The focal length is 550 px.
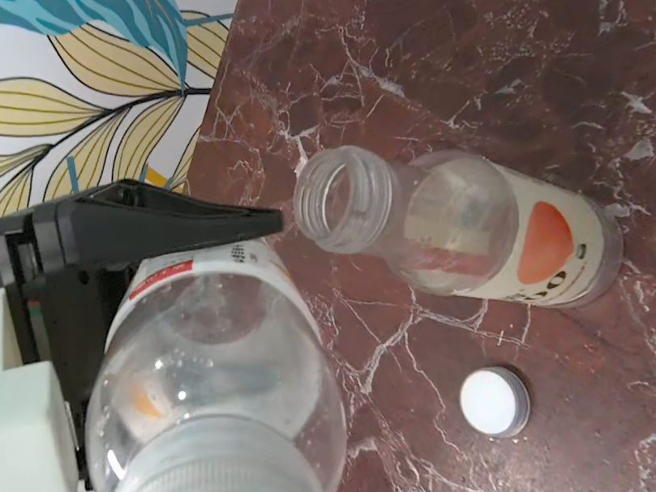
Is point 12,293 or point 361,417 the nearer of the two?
point 12,293

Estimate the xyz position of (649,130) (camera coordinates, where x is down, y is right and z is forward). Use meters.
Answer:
(-0.058, 0.170, 0.341)

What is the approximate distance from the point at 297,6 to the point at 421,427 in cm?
40.8

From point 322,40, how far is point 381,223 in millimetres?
372

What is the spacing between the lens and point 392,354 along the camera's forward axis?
0.44 metres

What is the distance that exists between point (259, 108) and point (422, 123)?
0.744 ft

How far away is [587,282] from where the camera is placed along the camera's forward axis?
322 mm

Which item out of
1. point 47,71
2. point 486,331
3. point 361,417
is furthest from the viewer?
point 47,71

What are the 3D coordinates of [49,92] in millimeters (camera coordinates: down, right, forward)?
(-175, -342, 622)

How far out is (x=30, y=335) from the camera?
17.9cm

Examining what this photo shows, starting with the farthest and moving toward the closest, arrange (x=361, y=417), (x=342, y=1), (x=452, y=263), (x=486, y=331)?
(x=342, y=1) > (x=361, y=417) > (x=486, y=331) > (x=452, y=263)

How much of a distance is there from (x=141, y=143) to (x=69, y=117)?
10.4cm

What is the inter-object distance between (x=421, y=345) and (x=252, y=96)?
34.2 cm

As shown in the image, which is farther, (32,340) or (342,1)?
(342,1)

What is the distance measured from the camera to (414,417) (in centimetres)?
42.1

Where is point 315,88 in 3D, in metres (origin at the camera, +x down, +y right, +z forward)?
(-0.143, -0.017, 0.548)

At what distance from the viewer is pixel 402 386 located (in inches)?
17.00

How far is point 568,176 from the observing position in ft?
1.21

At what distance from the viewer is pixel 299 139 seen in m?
0.56

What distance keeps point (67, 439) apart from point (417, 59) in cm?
40.4

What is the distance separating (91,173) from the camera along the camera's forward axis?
69.3cm

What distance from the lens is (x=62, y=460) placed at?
120 mm

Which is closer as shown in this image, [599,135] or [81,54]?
[599,135]
